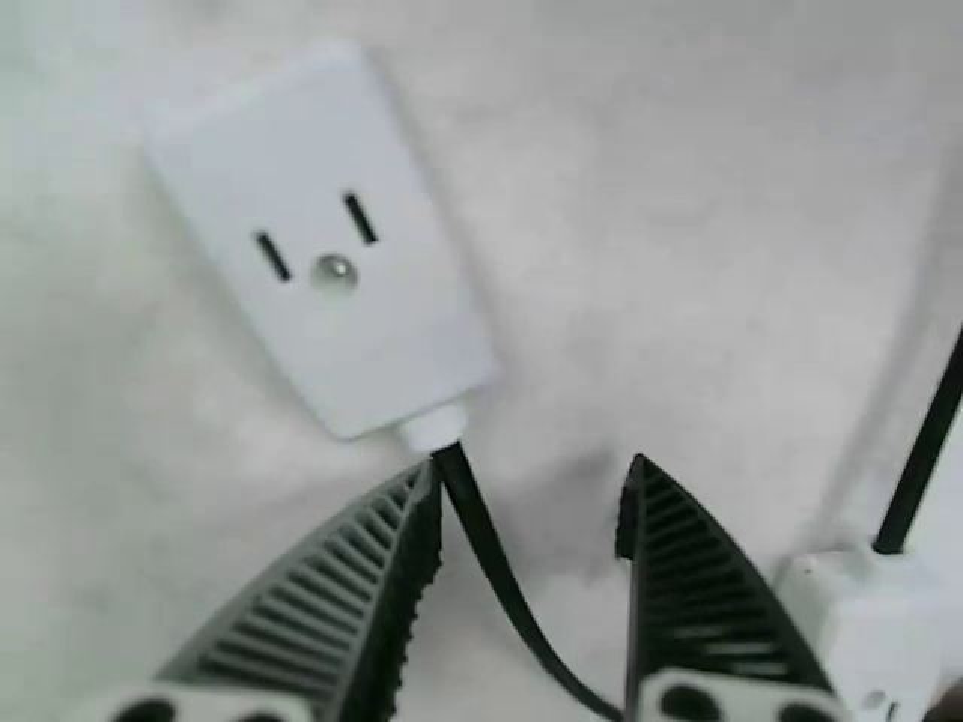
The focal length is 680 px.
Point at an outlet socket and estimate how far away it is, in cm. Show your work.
Position in the image: (324, 248)
Edge pixels: (251, 85), (402, 419)
Size in the image = √((402 − 251)² + (419 − 85)²) = 367 px
Real size ≈ 5.6 cm
Depth = focal length × real size / size in the image = 680 × 5.6 / 367 = 10.4 cm
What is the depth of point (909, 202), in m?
0.11
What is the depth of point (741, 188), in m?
0.11
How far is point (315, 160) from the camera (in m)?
0.10
